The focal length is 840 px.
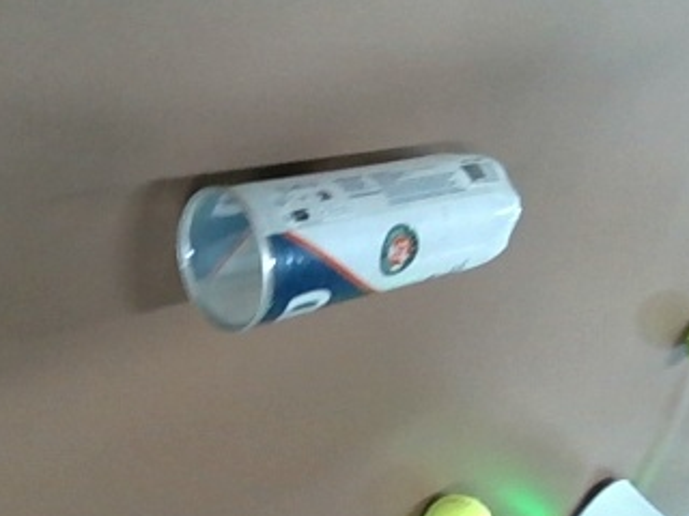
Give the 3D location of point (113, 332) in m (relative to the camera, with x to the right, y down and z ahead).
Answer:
(-0.124, 0.040, 0.438)

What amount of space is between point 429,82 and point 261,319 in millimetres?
204

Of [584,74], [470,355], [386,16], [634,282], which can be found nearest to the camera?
[386,16]

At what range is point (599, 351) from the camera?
88.3cm

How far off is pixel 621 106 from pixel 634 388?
41.6 centimetres

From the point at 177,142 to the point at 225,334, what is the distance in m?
0.13

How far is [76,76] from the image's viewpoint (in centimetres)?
36.8

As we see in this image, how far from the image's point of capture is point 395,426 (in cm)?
67.2

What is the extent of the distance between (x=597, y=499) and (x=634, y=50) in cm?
60.2

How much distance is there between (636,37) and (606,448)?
536mm

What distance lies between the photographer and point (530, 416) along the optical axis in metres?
0.83

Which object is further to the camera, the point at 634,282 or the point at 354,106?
the point at 634,282

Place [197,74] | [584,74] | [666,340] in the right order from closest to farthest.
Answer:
1. [197,74]
2. [584,74]
3. [666,340]

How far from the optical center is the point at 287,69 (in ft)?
1.48

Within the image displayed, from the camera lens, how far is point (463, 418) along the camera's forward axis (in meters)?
0.74

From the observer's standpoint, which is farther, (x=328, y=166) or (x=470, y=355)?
(x=470, y=355)

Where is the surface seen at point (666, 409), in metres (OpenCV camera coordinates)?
(0.417, 0.199, 1.110)

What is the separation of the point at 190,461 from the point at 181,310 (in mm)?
113

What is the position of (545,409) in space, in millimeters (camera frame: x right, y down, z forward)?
(202, 155, 854)

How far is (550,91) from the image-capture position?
0.63 m

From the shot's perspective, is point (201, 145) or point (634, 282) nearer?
point (201, 145)

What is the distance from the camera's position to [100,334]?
433 mm

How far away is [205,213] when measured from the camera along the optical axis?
0.43 m
